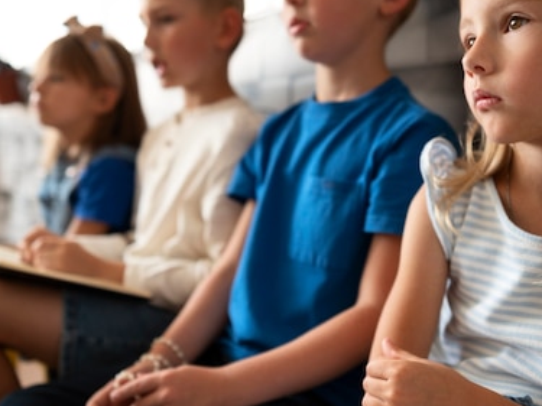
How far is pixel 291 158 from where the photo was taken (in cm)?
106

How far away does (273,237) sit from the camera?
1.03m

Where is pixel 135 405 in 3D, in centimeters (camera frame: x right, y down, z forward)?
(-14, 22, 86)

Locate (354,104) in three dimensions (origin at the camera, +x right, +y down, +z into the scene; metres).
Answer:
(0.11, -0.12, 1.02)

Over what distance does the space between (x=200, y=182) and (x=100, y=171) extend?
308mm

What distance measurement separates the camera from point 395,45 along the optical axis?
1.23 metres

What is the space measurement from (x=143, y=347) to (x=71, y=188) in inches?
20.7

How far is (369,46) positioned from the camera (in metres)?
1.04

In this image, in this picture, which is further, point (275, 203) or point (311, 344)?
point (275, 203)

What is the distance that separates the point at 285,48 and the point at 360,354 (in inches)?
29.1

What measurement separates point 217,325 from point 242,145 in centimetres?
29

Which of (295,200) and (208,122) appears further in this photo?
(208,122)

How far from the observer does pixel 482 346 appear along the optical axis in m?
0.77

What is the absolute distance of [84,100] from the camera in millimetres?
1585

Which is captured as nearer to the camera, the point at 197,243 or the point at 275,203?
the point at 275,203

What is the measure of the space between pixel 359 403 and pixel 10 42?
2391 millimetres

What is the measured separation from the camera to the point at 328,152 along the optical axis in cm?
100

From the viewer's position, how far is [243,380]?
2.83 ft

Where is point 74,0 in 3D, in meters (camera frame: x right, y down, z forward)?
(-0.59, -0.61, 2.45)

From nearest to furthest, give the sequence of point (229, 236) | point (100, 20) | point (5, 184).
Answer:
1. point (229, 236)
2. point (100, 20)
3. point (5, 184)

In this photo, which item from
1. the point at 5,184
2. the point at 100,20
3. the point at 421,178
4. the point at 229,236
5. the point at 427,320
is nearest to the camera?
the point at 427,320

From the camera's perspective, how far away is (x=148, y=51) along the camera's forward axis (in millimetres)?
1327

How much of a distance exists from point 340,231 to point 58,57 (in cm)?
87
